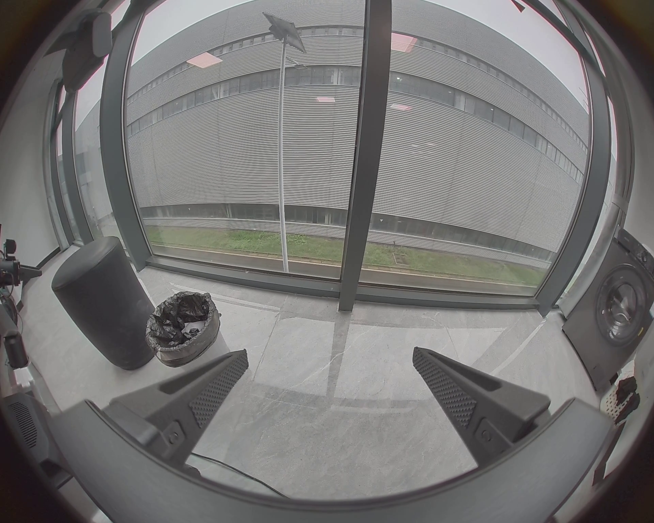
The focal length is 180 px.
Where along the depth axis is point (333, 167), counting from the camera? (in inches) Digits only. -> 25.3
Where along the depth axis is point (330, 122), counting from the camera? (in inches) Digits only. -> 21.8
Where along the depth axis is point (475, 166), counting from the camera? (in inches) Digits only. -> 21.2
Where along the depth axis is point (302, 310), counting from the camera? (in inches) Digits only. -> 31.3
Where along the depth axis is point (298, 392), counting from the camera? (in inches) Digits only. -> 19.3
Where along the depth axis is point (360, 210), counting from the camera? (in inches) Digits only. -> 21.8
